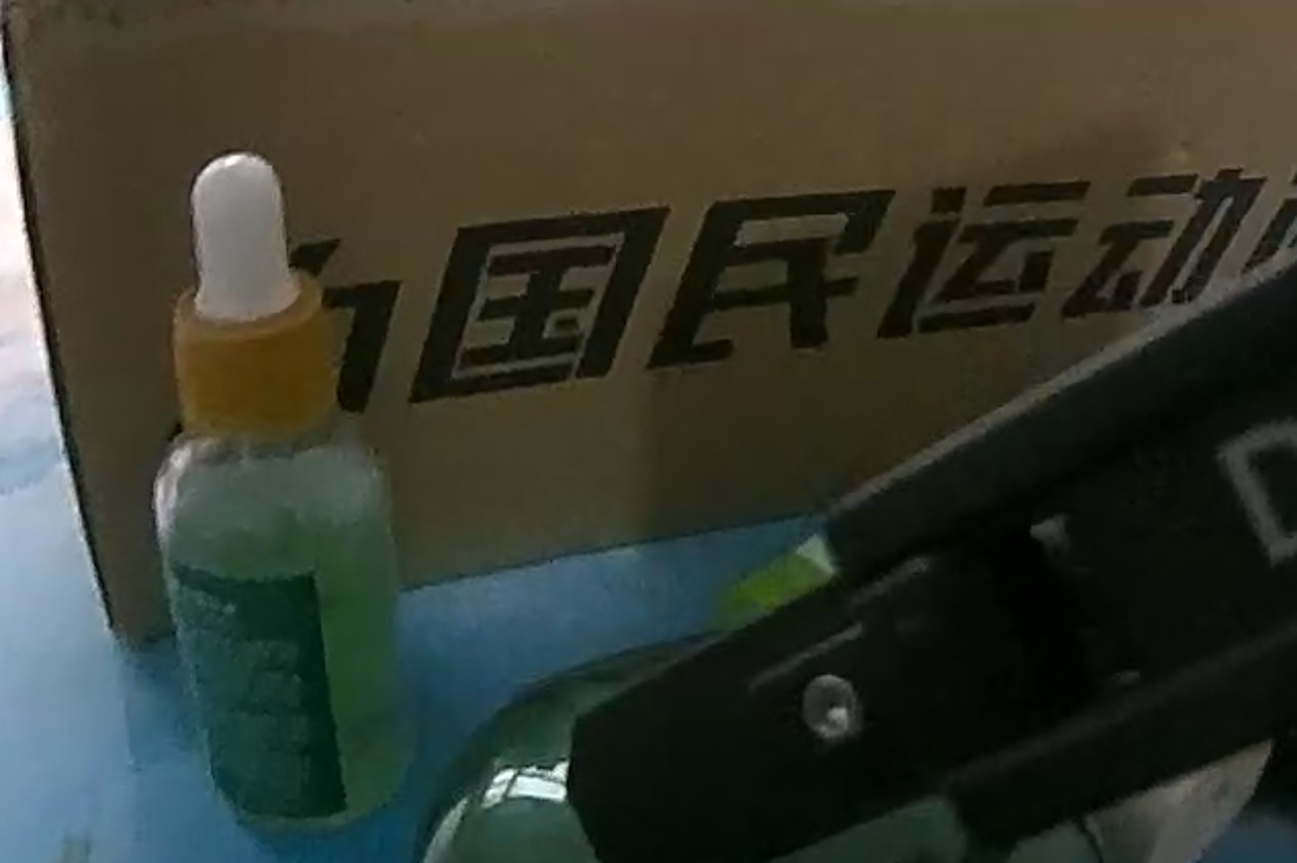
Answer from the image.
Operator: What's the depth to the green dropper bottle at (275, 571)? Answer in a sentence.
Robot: From the lens, the green dropper bottle at (275, 571) is about 17.7 centimetres away.
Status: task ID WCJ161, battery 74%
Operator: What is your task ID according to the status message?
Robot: The task ID is WCJ161.
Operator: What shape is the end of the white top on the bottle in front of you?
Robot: The end of the white top is rounded, like a small dome.
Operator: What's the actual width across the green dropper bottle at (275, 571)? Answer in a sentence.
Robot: The physical width of the green dropper bottle at (275, 571) comes out to 2.9 centimetres.
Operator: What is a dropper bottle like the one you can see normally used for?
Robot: Dispensing liquid in drops
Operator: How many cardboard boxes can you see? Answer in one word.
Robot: One
